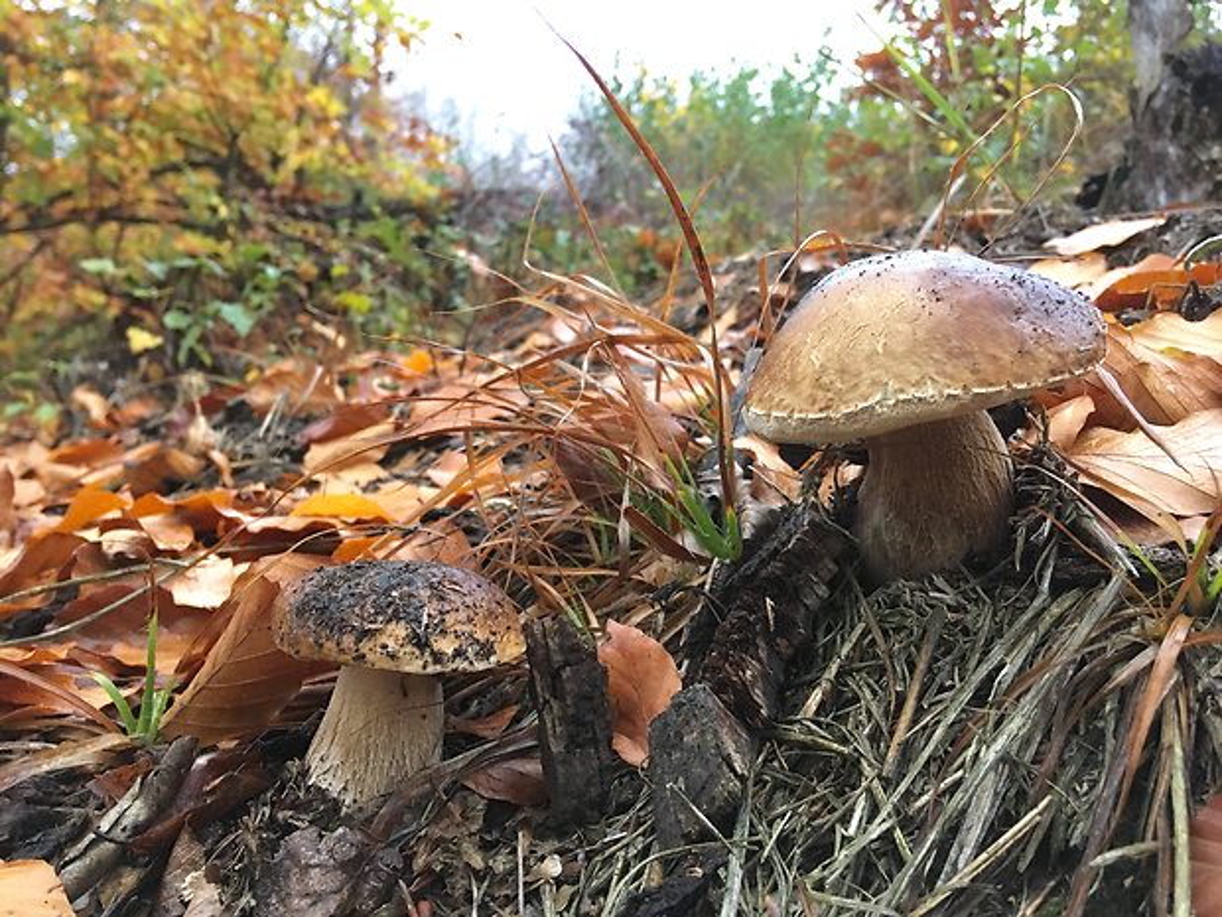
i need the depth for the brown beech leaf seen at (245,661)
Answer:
33.1 centimeters
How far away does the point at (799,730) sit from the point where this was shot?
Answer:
29.3 centimeters
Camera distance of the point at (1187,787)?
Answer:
23.9 centimeters
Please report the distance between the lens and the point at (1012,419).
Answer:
35.0 centimeters
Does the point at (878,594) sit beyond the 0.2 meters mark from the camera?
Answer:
yes
